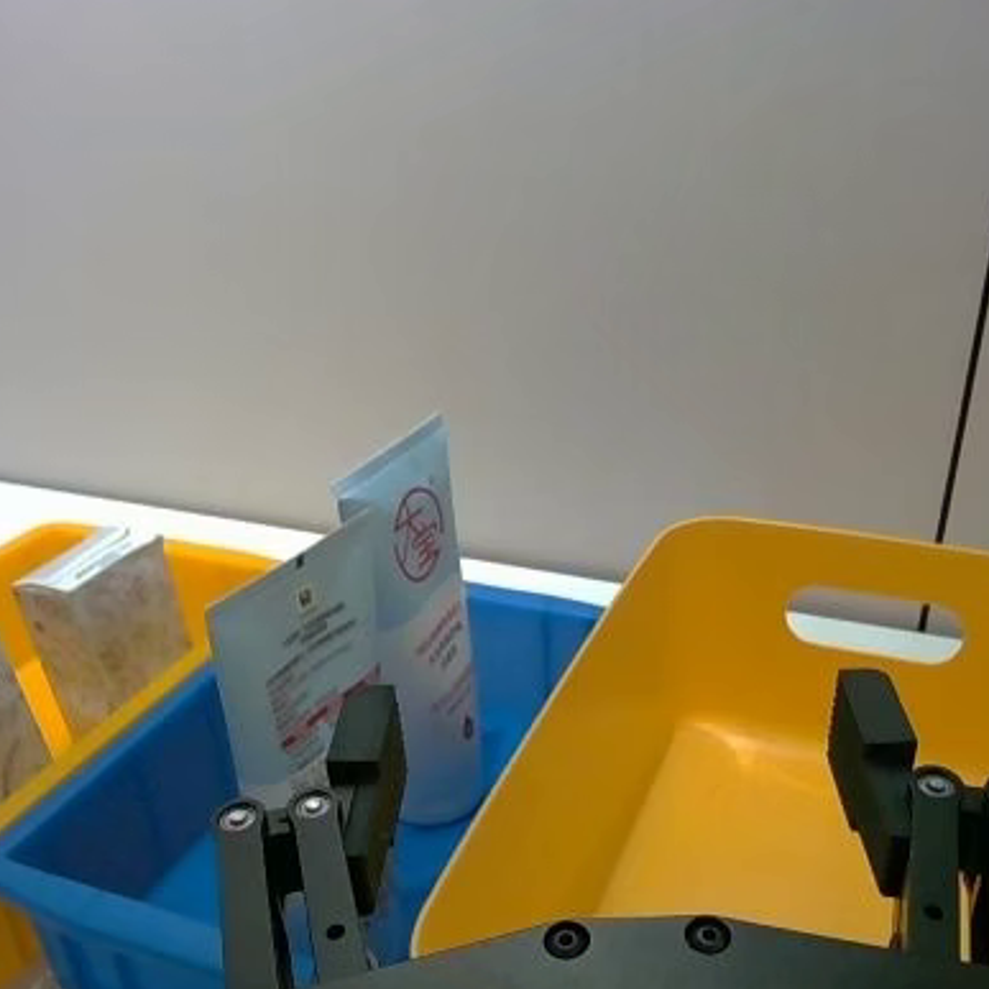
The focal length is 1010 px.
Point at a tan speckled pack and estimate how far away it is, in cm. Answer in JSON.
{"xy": [100, 629], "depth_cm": 44.7}
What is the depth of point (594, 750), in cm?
38.8
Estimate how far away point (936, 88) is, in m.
0.468
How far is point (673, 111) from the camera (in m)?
0.510
